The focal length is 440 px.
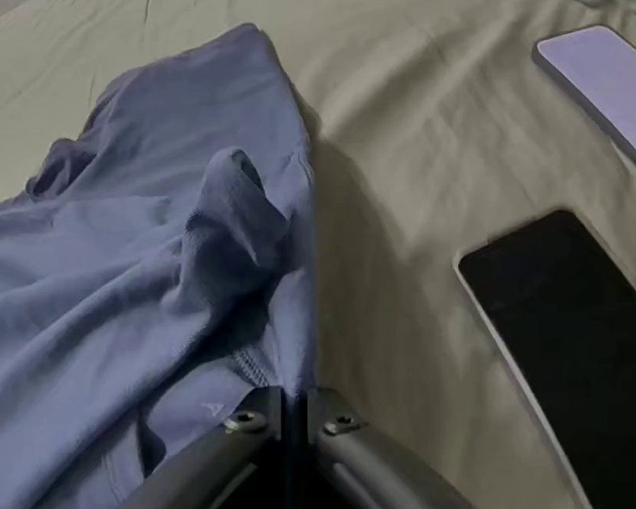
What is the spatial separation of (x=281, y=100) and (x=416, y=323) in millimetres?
158

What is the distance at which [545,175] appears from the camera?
21.4cm

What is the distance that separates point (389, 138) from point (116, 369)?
0.630ft

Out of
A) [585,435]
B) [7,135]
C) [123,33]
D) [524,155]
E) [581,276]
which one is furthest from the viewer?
[123,33]

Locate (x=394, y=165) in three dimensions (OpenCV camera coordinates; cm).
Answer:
(4.3, -4.9, 24.0)

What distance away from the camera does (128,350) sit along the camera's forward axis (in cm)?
17.8

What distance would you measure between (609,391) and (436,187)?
5.21 inches

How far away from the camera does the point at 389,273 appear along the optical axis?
8.11 inches

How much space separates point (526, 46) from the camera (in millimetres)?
272

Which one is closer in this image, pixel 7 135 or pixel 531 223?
pixel 531 223

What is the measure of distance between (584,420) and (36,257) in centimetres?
28.9

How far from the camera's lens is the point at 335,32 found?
1.078 feet

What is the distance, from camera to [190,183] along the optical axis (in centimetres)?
23.9

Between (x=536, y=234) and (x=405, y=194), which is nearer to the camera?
(x=536, y=234)

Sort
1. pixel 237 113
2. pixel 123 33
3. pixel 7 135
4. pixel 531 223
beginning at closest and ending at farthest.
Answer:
pixel 531 223
pixel 237 113
pixel 7 135
pixel 123 33

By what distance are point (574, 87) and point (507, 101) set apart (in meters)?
0.05

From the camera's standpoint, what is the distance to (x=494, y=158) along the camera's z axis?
22.8 cm

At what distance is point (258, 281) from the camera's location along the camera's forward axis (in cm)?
17.4

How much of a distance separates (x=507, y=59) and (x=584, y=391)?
0.737 feet

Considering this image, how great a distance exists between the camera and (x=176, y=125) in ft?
0.88

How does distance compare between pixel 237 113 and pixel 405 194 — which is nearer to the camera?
pixel 405 194

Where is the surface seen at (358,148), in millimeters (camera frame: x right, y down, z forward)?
(24, -62, 253)

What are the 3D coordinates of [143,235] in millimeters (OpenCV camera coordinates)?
(-92, -9, 220)
